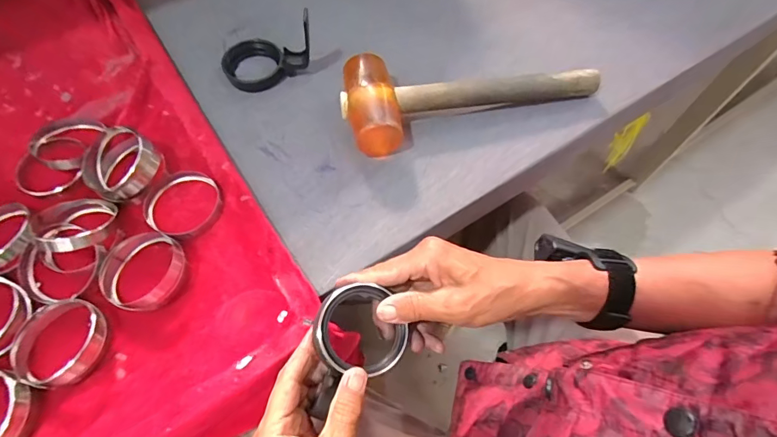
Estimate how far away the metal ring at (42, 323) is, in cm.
34.9
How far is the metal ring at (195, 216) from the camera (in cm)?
42.3
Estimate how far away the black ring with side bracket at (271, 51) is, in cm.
50.3
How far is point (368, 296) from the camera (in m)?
0.323
